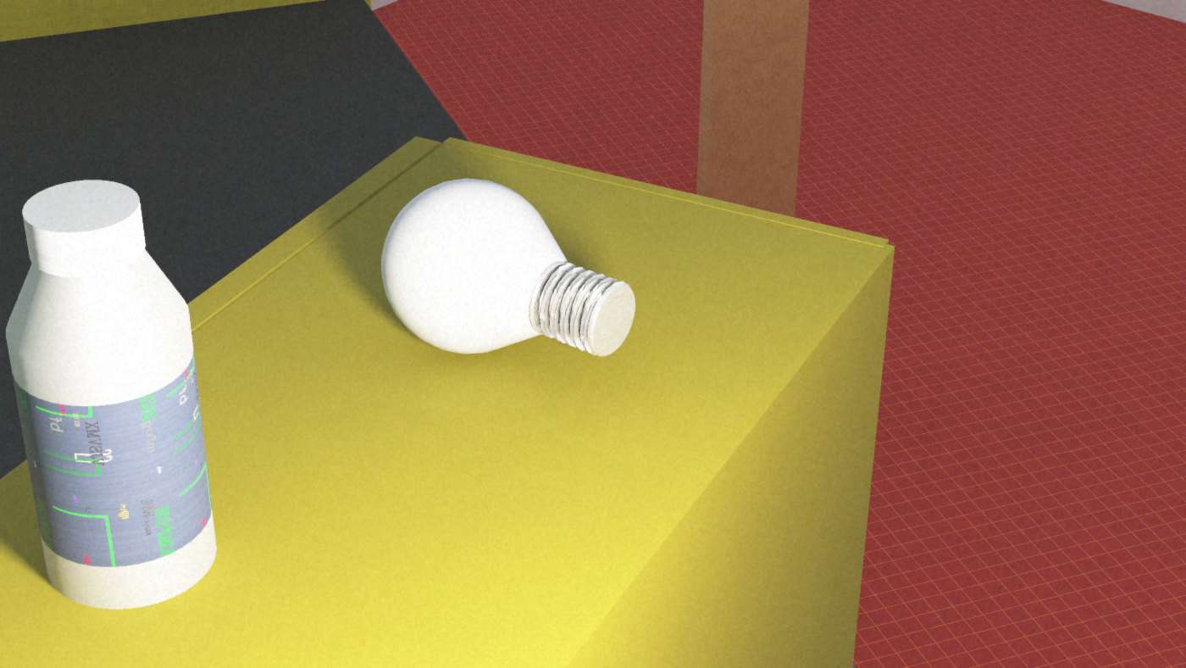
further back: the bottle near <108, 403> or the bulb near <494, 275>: The bulb
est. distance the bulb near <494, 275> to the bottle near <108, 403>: 15 cm
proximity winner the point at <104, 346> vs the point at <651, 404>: The point at <104, 346>
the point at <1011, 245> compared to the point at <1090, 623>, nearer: The point at <1090, 623>
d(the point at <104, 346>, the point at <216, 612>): 9 cm
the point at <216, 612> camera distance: 55 cm
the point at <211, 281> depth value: 168 cm
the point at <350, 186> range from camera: 77 cm
